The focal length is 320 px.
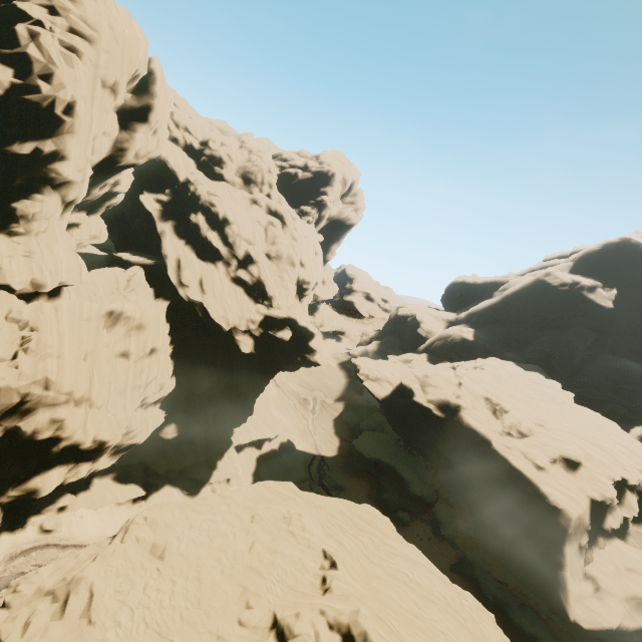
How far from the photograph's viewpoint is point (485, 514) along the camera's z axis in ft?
111

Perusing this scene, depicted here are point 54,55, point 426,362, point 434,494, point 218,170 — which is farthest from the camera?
point 426,362

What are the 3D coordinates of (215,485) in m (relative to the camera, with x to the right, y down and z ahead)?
(-12.48, 19.34, 37.84)

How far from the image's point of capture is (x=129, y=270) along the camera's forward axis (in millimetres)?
35094

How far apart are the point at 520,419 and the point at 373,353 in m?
41.9

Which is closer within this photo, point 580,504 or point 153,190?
point 580,504

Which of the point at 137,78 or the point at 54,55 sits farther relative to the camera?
the point at 137,78

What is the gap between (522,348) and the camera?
63.0 metres

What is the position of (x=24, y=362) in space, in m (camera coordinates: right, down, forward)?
(-17.53, 2.46, 18.98)

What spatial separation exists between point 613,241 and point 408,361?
49471mm

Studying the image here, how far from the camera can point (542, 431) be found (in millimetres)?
38188

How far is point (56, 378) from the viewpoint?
68.7ft

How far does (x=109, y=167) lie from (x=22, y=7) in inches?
402

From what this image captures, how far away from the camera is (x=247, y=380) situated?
40.5m

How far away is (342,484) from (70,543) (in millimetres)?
33832

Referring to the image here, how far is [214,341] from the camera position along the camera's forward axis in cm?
3884

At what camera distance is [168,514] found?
20.2 meters

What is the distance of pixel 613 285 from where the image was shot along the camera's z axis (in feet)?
204

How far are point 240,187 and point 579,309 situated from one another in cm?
6450

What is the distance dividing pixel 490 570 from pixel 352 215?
67799mm

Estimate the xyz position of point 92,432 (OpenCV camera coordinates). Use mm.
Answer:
(-17318, 8488, 24359)

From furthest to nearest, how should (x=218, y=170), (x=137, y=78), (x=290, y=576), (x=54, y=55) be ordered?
1. (x=218, y=170)
2. (x=137, y=78)
3. (x=54, y=55)
4. (x=290, y=576)
